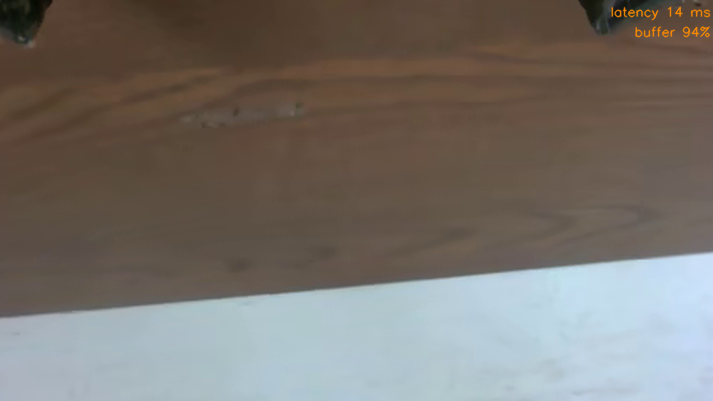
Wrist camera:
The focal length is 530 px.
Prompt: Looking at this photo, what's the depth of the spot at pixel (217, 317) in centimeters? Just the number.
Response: 59.2

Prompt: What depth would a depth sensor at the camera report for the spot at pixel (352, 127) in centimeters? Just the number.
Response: 38.0

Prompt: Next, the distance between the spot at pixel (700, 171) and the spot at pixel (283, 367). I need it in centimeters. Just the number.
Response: 44.1

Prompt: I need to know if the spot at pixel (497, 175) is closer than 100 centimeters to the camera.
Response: yes

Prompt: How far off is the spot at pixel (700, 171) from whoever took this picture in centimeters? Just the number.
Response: 48.9

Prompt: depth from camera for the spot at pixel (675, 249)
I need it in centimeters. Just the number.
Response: 63.0

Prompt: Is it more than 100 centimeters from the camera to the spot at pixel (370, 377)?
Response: no

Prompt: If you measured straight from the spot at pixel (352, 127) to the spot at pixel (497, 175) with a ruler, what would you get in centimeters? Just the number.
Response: 14.6

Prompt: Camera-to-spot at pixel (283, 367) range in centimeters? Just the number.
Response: 56.7

